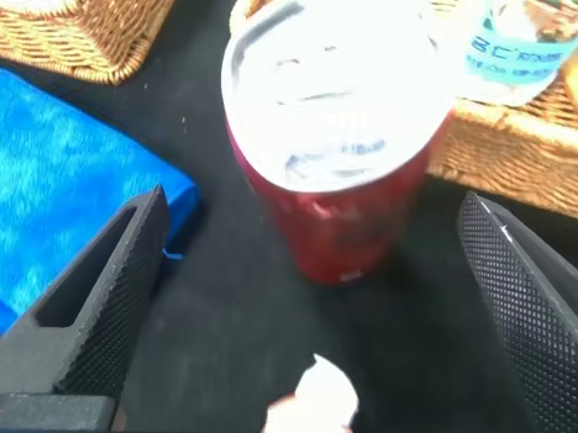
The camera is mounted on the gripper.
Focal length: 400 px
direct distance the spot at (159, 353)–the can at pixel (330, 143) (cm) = 18
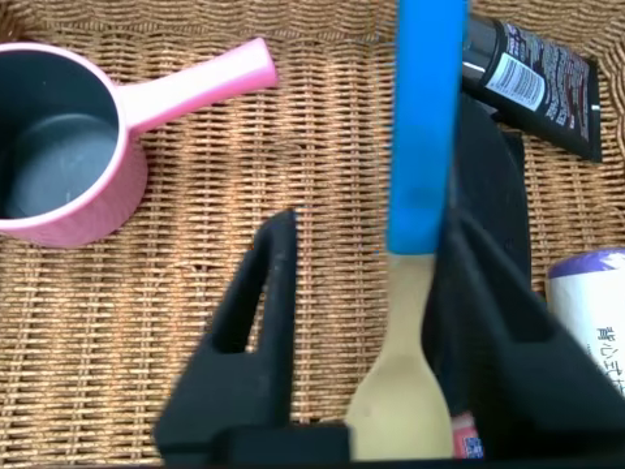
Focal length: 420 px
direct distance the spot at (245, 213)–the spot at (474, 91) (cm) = 15
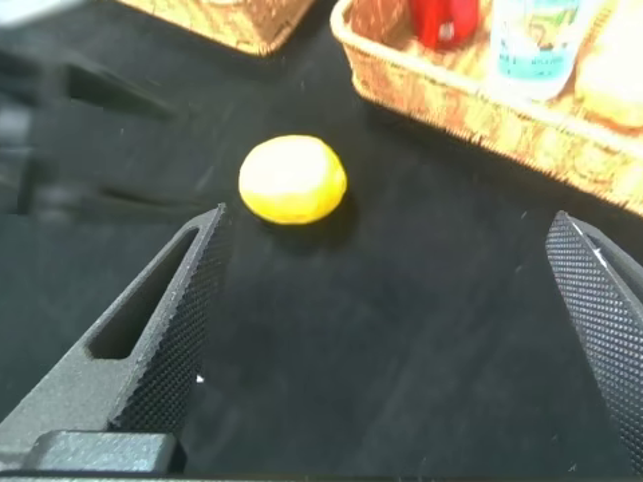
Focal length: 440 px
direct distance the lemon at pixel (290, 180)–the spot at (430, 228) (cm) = 11
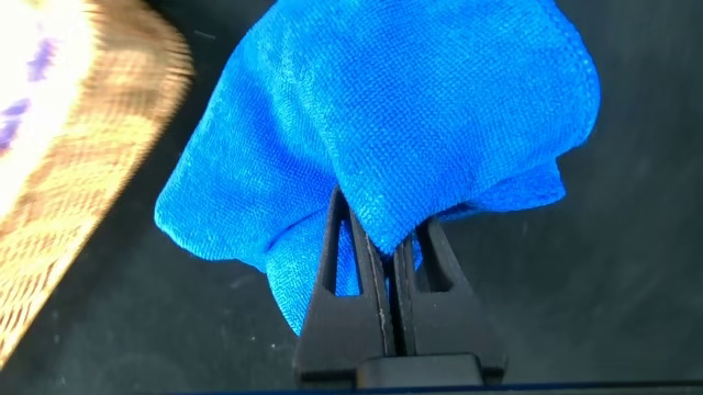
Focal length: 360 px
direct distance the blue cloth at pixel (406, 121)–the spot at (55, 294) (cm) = 25
